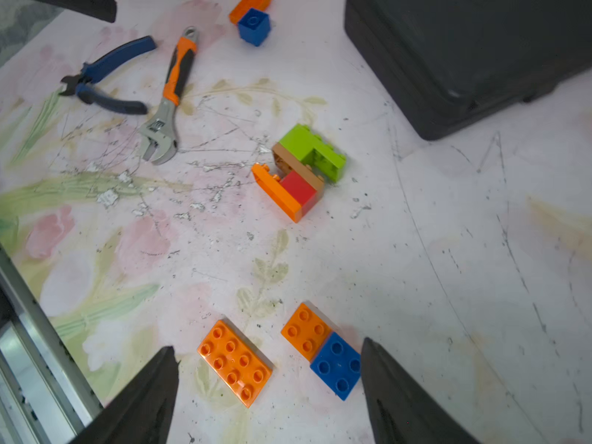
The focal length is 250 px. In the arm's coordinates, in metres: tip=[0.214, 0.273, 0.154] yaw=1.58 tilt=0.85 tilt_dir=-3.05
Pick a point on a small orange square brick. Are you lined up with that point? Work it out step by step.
Small orange square brick: pixel (303, 333)
Where the gripper would land, going straight down: (283, 340)
Offset right in the picture ~ 0.017 m
Offset up in the picture ~ 0.005 m
Picture right, in the arm's axes = (cos(yaw), sin(yaw)) = (cos(1.58), sin(1.58)) = (-0.009, 1.000)
Picture up, in the arm's axes = (-sin(yaw), cos(yaw)) = (-1.000, -0.009)
Move = offset right * picture right + offset up * picture up = 0.017 * (-0.009, 1.000) + 0.005 * (-1.000, -0.009) = (-0.005, 0.017) m
New position = tip + move = (0.214, 0.273) + (-0.005, 0.017) = (0.209, 0.290) m
Distance to move = sqrt((-0.005)**2 + 0.017**2) = 0.018 m
Lined up (within 0.02 m)? 0.018 < 0.02, so yes
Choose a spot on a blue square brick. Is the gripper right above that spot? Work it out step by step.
Blue square brick: pixel (336, 365)
Where the gripper would land, going straight down: (283, 340)
Offset right in the picture ~ 0.040 m
Offset up in the picture ~ -0.015 m
Picture right, in the arm's axes = (cos(yaw), sin(yaw)) = (cos(1.58), sin(1.58)) = (-0.009, 1.000)
Picture up, in the arm's axes = (-sin(yaw), cos(yaw)) = (-1.000, -0.009)
Move = offset right * picture right + offset up * picture up = 0.040 * (-0.009, 1.000) + (-0.015) * (-1.000, -0.009) = (0.015, 0.040) m
New position = tip + move = (0.214, 0.273) + (0.015, 0.040) = (0.229, 0.313) m
Distance to move = sqrt(0.015**2 + 0.040**2) = 0.043 m
Lined up (within 0.02 m)? 0.043 >= 0.02, so no
